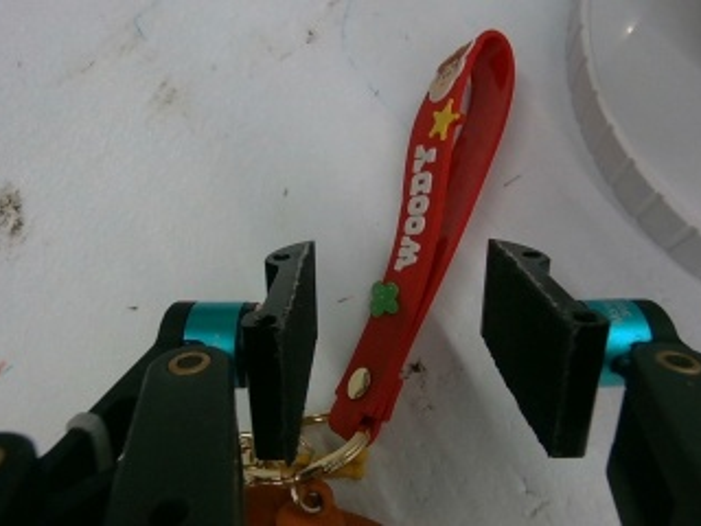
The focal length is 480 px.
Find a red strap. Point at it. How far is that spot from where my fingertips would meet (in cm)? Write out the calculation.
Where the fingertips would meet: pixel (389, 290), depth ≈ 11.2 cm
Red strap: pixel (454, 136), depth ≈ 11.8 cm
Ahead = object depth - fingertip depth = 11.8 - 11.2 = 0.6 cm
Right of the fingertips ≈ 1.7 cm
Down from the fingertips ≈ -3.8 cm
Total distance = √(ahead² + right² + down²) = √(0.6² + 1.7² + (-3.8)²) = 4.2 cm
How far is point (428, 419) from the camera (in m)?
0.115
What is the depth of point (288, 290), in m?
0.080
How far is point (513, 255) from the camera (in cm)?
8.6
